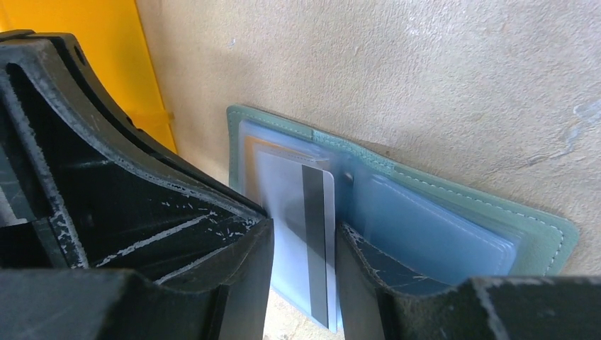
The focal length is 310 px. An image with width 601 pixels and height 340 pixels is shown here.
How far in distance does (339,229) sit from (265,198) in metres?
0.054

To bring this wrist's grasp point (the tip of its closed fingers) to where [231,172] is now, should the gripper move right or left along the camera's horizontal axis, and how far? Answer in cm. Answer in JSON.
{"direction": "left", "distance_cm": 4.5}

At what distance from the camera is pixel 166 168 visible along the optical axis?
0.128 meters

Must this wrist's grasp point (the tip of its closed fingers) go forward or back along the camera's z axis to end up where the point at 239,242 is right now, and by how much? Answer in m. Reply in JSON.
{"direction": "back", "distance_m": 0.042}

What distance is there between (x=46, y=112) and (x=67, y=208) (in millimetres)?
32

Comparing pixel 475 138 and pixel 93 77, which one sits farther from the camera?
pixel 93 77

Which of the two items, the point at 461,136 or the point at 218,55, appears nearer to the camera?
the point at 461,136

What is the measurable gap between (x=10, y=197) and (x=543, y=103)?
0.158m

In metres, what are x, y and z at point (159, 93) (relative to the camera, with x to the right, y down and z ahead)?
(-0.107, -0.059, 0.223)

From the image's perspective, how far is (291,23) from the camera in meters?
0.136

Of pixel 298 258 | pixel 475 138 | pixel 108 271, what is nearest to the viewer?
pixel 108 271

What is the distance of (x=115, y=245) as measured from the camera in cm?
12.4

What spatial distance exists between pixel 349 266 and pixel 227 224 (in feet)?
0.266

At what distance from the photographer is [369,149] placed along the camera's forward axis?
0.429ft

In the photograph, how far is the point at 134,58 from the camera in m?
0.207

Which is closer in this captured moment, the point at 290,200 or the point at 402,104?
the point at 402,104

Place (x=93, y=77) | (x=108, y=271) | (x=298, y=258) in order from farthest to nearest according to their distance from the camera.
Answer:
1. (x=298, y=258)
2. (x=93, y=77)
3. (x=108, y=271)

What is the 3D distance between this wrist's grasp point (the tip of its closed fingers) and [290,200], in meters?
0.016

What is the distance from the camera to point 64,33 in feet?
0.373

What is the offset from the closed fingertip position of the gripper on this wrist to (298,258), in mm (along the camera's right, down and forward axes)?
(-2, 19, 16)

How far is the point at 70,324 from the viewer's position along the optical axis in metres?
0.030

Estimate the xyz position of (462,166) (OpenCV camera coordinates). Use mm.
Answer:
(56, -3, 109)

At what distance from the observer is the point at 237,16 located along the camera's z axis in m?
0.155

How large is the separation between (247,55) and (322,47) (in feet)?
0.156

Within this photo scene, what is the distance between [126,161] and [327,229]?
0.087m

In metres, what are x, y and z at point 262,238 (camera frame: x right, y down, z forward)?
(-0.016, 0.024, 0.115)

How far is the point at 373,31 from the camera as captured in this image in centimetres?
11.4
